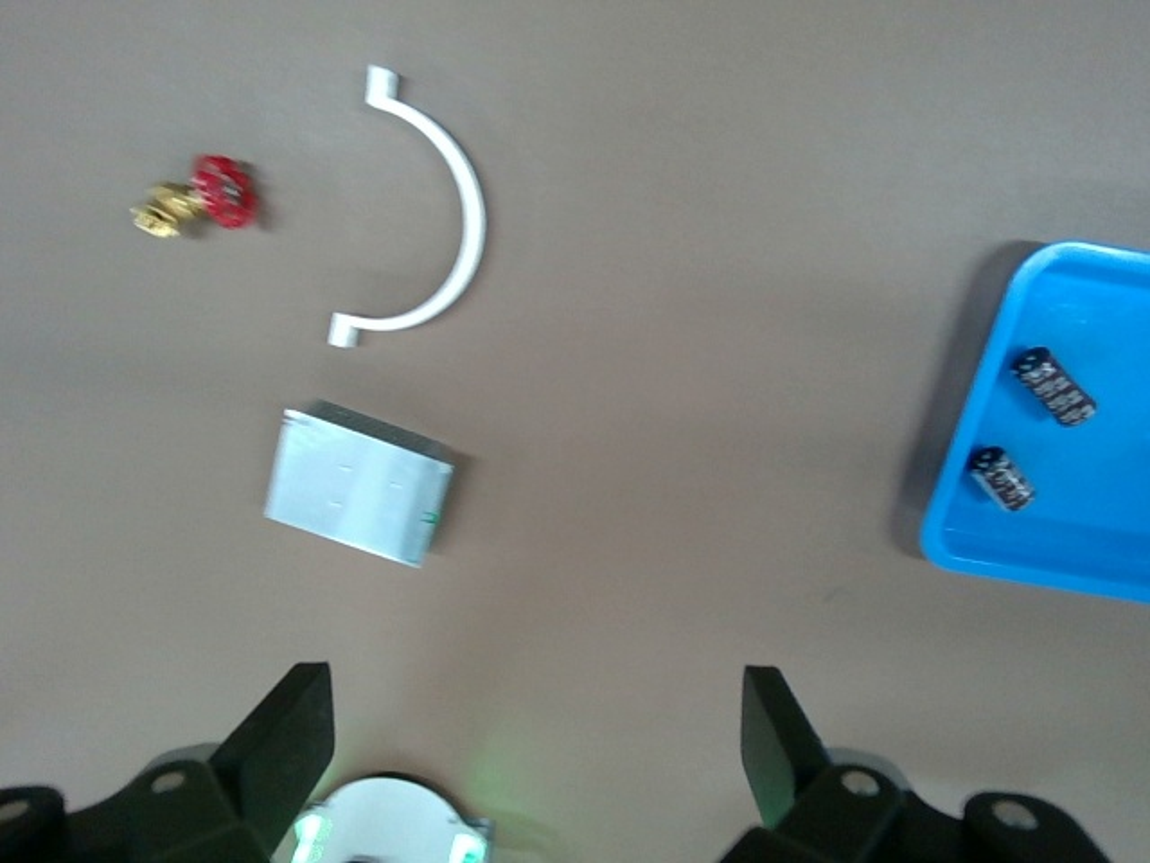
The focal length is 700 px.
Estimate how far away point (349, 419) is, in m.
0.56
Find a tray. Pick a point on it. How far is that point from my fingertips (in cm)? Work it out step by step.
Where the fingertips would meet: pixel (537, 702), depth ~ 16.4 cm
Tray: pixel (1079, 522), depth ~ 57.6 cm
Ahead = object depth - fingertip depth = 57.6 - 16.4 = 41.2 cm
Right of the fingertips ~ 42.6 cm
Down from the fingertips ~ 0.7 cm
Distance = sqrt(ahead**2 + right**2 + down**2) = sqrt(41.2**2 + 42.6**2 + 0.7**2) = 59.3 cm
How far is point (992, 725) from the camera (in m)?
0.65
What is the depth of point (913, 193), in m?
0.50
